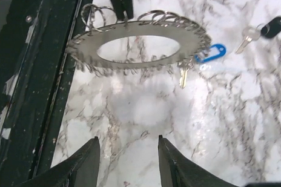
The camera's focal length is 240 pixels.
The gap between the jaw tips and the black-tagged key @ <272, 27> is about 0.323 m.
